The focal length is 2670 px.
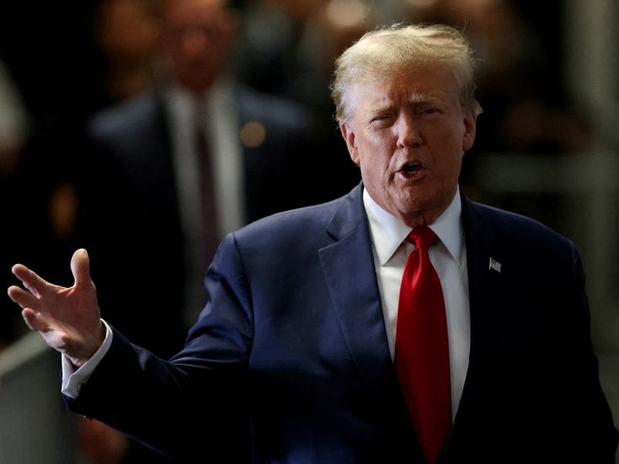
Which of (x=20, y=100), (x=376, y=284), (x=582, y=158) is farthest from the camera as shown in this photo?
(x=582, y=158)

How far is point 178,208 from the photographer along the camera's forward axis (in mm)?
8806

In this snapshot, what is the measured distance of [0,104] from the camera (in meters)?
10.5

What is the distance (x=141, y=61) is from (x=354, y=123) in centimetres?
562

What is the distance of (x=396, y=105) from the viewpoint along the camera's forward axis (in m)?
5.57

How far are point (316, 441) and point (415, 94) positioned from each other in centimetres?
75

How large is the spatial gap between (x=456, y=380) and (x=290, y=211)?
0.72 metres

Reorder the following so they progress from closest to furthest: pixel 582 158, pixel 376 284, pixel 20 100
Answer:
pixel 376 284
pixel 20 100
pixel 582 158

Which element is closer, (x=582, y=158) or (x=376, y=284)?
(x=376, y=284)

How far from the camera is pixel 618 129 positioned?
49.7 feet

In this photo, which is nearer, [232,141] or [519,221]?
[519,221]

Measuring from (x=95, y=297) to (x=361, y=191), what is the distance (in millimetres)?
841

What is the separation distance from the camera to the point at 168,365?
5497 mm

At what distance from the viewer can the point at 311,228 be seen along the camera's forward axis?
5.89 meters

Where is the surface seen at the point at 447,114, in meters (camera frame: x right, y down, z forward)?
(0.29, -0.25, 5.63)

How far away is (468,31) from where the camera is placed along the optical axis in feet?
36.1

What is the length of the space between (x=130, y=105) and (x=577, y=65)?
22.0 ft

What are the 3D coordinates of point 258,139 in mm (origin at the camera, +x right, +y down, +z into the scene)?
(-172, -311, 8946)

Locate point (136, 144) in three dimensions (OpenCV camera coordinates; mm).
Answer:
(-578, -293, 8931)

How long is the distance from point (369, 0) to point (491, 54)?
1.98 meters

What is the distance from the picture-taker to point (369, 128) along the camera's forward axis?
18.5ft

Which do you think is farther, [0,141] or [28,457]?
[0,141]

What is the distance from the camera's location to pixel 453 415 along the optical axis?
18.0ft
